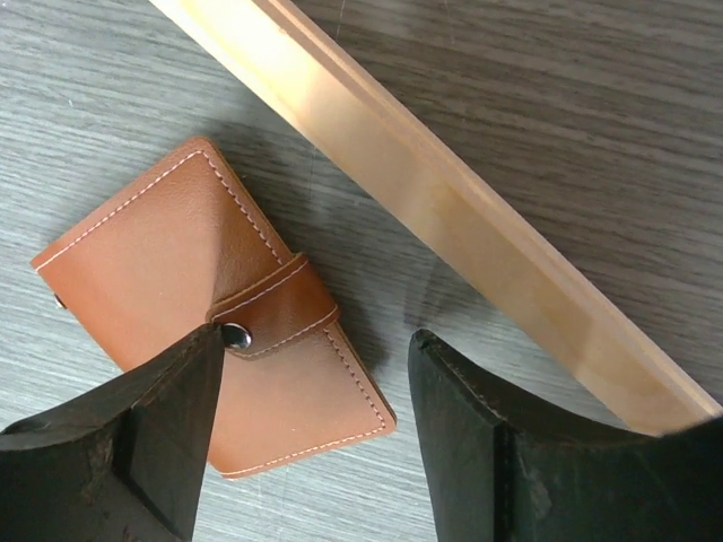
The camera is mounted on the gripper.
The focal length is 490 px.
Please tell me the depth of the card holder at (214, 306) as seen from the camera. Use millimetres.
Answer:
About 143 millimetres.
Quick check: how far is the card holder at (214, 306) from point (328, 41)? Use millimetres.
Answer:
That's roughly 79 millimetres.
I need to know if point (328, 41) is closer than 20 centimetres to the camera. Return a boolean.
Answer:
True
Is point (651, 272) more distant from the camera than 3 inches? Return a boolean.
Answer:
True
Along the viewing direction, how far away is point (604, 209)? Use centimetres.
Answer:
Maybe 13.6 centimetres.
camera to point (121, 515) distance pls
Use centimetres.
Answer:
It's about 7.0 centimetres away.
